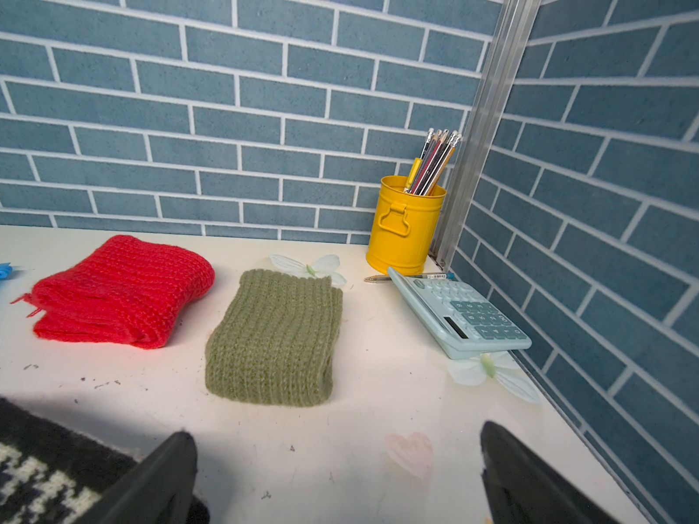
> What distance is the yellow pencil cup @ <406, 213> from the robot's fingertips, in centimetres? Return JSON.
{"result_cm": 34.2}
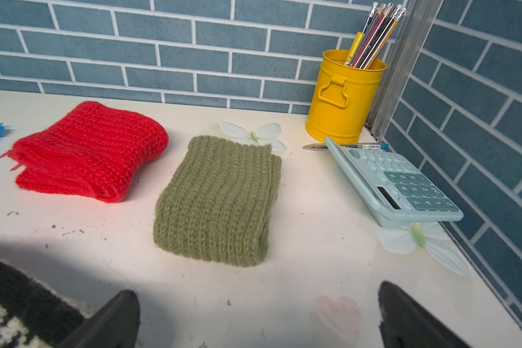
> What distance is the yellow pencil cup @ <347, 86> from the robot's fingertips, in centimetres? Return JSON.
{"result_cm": 32.4}
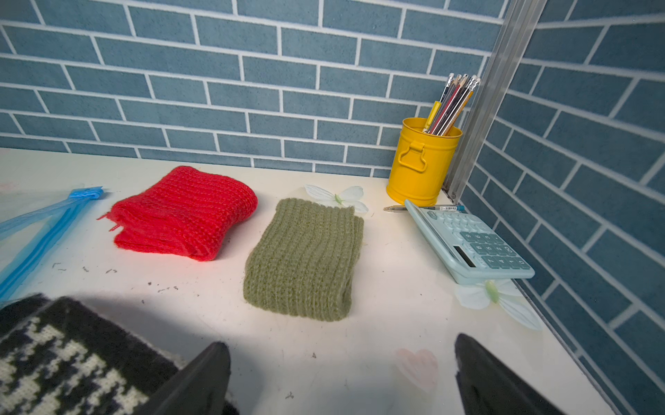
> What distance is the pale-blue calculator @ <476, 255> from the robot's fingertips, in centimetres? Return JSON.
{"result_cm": 26.4}
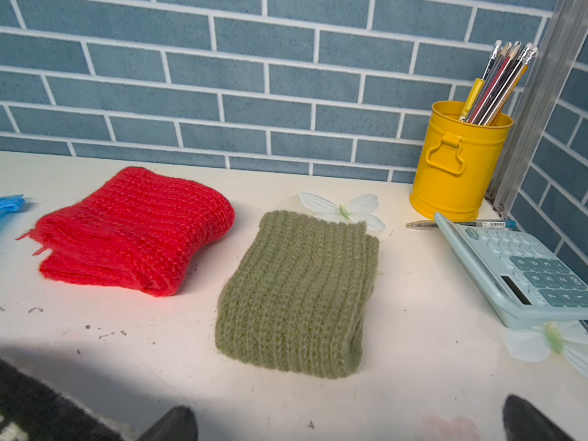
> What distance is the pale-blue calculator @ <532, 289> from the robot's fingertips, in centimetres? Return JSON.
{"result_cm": 26.4}
